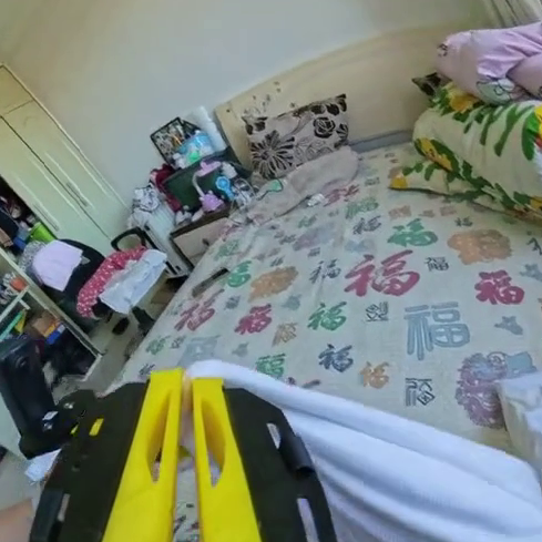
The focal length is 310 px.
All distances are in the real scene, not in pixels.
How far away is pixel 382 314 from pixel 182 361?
2.020ft

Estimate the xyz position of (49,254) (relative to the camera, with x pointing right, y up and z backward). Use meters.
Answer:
(-1.489, 0.218, -1.836)

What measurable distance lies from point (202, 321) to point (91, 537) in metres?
1.08

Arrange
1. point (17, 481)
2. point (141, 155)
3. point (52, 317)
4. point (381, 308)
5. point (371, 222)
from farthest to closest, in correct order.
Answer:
point (141, 155), point (52, 317), point (17, 481), point (371, 222), point (381, 308)

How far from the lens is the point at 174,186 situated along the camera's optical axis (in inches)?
91.47

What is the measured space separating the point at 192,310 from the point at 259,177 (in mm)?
1159

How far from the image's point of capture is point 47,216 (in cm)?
234.4

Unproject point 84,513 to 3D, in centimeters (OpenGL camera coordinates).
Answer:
(-3.9, -5.1, -4.4)

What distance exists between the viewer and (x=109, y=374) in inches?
82.70

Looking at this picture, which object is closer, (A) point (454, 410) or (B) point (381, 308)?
(A) point (454, 410)

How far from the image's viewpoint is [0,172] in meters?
2.05

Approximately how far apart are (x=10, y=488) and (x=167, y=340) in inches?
81.25

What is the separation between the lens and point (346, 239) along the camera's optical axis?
114.0cm

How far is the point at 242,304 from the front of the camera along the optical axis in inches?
42.91

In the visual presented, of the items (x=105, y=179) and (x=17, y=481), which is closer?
(x=17, y=481)

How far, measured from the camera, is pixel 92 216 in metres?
2.75

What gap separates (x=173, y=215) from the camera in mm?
2500

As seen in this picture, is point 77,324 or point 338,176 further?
point 77,324

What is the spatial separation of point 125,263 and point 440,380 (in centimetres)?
199.5

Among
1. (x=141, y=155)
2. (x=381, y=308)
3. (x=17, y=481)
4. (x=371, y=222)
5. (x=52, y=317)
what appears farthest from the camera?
(x=141, y=155)

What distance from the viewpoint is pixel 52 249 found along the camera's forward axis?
6.145 feet

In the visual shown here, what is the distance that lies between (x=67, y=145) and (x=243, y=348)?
3011mm

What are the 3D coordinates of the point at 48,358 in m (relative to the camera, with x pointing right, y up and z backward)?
(-2.022, -0.689, -2.276)
